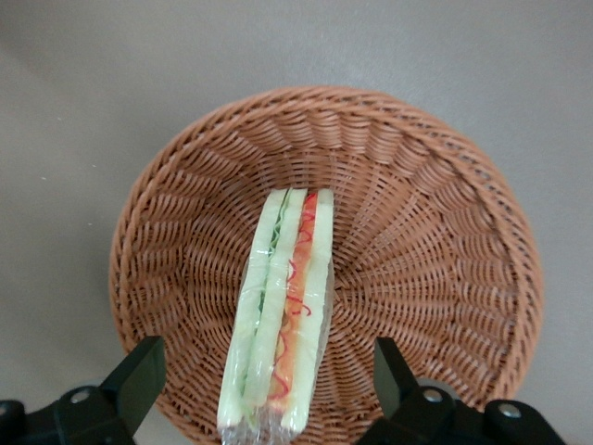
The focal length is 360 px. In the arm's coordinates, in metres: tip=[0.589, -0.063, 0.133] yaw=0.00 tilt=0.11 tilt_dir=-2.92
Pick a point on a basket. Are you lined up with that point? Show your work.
Basket: pixel (435, 213)
Where the gripper would land: (285, 305)
Error right in the image ≈ 0.102 m
Error up in the image ≈ 0.041 m
Image right, in the arm's axes = (cos(yaw), sin(yaw)) = (cos(0.00), sin(0.00)) = (1.000, 0.000)
Image up, in the arm's axes = (-sin(yaw), cos(yaw)) = (0.000, 1.000)
Move = error right * image right + error up * image up = 0.102 * (1.000, 0.000) + 0.041 * (0.000, 1.000) = (0.102, 0.041) m
Target = tip + move = (0.589, -0.063) + (0.102, 0.041) = (0.691, -0.022) m
Distance to move = sqrt(0.102^2 + 0.041^2) = 0.110 m
Lined up (within 0.02 m)? 0.110 >= 0.02, so no
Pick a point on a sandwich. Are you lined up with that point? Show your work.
Sandwich: pixel (281, 310)
Where the gripper would land: (285, 305)
Error right in the image ≈ -0.002 m
Error up in the image ≈ -0.002 m
Image right, in the arm's axes = (cos(yaw), sin(yaw)) = (cos(0.00), sin(0.00)) = (1.000, 0.000)
Image up, in the arm's axes = (-sin(yaw), cos(yaw)) = (0.000, 1.000)
Move = error right * image right + error up * image up = -0.002 * (1.000, 0.000) + (-0.002) * (0.000, 1.000) = (-0.002, -0.002) m
Target = tip + move = (0.589, -0.063) + (-0.002, -0.002) = (0.587, -0.065) m
Distance to move = sqrt((-0.002)^2 + (-0.002)^2) = 0.003 m
Lined up (within 0.02 m)? 0.003 < 0.02, so yes
